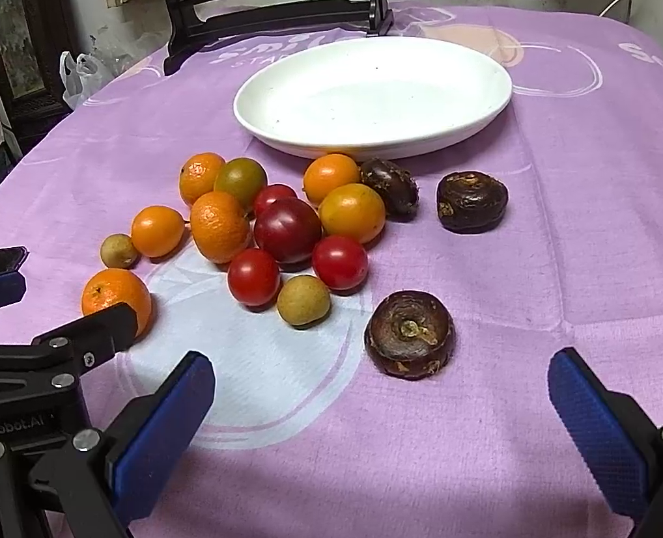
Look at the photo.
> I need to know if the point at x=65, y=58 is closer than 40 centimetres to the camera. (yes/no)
No.
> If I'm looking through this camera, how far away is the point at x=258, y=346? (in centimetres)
20.9 centimetres.
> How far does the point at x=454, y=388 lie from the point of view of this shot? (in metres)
0.174 metres.
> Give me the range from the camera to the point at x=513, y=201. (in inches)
9.7 inches.
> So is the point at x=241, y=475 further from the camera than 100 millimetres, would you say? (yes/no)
Yes.
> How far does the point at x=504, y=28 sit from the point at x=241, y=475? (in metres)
0.576 metres.
